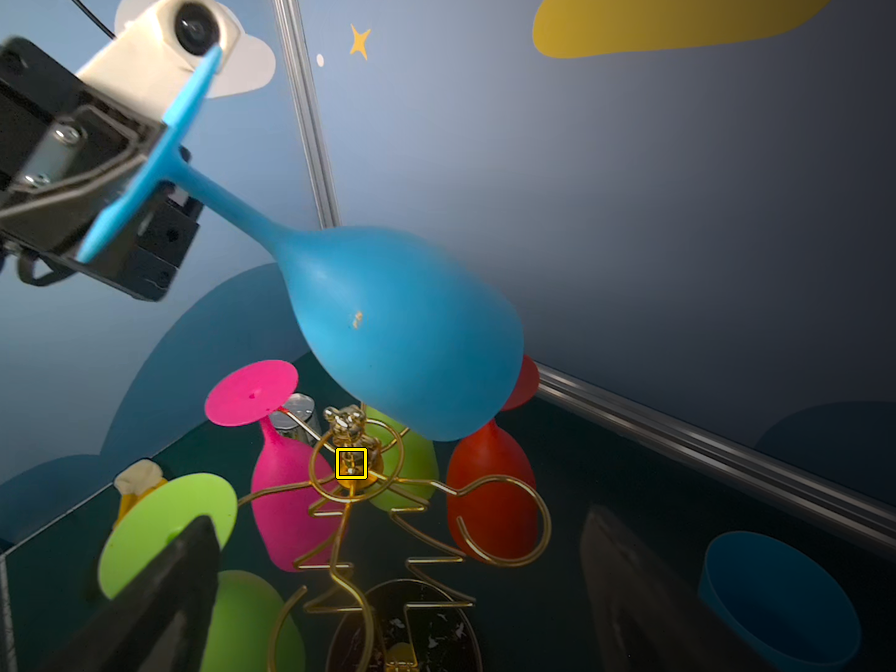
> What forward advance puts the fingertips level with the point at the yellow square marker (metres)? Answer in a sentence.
In the pointing direction, the distance still to close between the jaws and the point at the yellow square marker is 0.144 meters.
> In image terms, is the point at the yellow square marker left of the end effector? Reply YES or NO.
YES.
